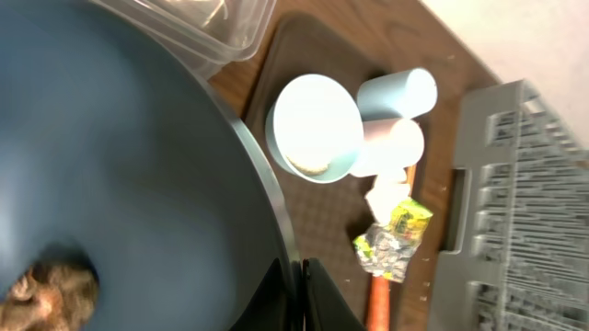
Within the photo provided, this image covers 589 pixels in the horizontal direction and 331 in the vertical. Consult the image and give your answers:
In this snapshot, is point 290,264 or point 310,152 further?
point 310,152

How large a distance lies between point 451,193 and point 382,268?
9.36 inches

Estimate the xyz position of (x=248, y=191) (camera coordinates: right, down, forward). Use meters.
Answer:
(-0.016, 0.009, 0.101)

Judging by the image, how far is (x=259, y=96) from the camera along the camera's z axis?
34.0cm

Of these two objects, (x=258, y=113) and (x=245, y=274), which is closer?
(x=245, y=274)

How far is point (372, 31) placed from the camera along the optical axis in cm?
45.5

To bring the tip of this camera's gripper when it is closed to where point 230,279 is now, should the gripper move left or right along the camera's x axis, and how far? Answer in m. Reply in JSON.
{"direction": "left", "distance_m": 0.023}

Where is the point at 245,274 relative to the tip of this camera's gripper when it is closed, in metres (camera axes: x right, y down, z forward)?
(-0.017, 0.005, 0.011)

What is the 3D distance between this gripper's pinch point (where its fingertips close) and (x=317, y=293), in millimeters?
29

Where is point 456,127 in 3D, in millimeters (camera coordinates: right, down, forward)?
(300, -73, 558)

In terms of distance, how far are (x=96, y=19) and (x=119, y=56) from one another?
0.041ft

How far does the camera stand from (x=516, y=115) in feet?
1.599

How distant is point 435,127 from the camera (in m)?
0.522

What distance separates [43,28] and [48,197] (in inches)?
2.75

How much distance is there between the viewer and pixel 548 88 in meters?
0.664

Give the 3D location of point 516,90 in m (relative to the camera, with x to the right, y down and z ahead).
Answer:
(0.374, -0.129, 0.503)

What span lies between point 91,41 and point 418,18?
1.807 feet

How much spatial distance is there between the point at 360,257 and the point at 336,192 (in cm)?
8.8

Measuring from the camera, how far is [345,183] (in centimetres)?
40.0

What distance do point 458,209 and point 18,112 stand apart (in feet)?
1.804

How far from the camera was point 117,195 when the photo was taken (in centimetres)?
12.3

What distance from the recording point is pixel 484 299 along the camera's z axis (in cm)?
42.1

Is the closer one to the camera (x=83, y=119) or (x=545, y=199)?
(x=83, y=119)

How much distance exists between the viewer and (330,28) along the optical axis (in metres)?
0.405

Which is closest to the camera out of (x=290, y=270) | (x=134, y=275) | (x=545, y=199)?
(x=290, y=270)

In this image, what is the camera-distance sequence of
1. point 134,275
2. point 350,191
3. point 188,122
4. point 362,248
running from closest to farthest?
point 188,122
point 134,275
point 362,248
point 350,191

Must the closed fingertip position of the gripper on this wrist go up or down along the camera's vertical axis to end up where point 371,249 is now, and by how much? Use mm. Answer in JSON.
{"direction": "down", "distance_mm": 68}
